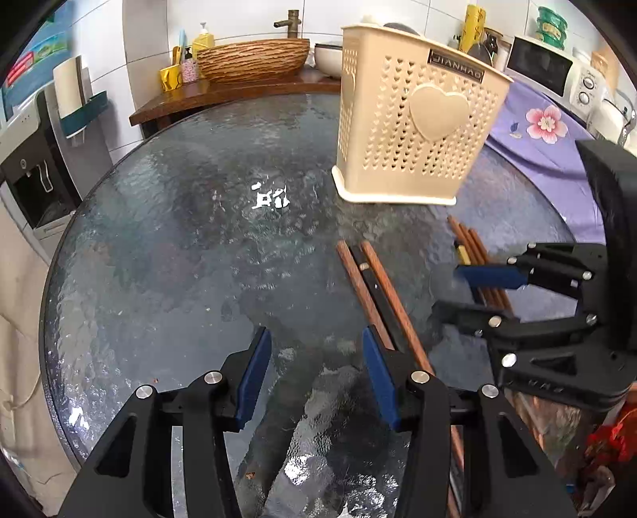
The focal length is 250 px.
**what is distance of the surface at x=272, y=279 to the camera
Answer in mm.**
166 mm.

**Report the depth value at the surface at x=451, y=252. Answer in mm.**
194 mm.

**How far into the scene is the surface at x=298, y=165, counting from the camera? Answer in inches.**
10.0 in.

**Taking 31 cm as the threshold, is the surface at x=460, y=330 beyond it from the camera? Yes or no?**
No.

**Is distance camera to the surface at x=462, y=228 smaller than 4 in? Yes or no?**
No.

